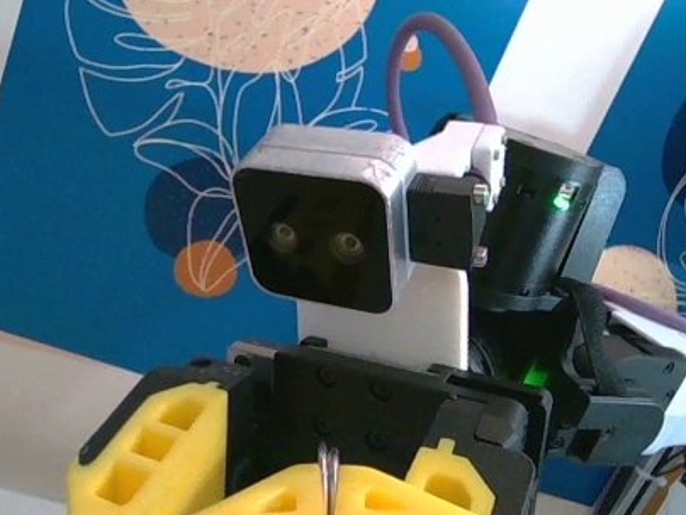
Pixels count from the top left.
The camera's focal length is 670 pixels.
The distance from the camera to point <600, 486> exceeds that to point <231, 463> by sixty-five centimetres.
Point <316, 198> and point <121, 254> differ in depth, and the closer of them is point <316, 198>.
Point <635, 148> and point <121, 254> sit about fifty-two centimetres from each other.
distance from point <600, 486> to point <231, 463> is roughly seventy-seven centimetres
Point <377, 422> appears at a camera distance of eighteen centimetres.
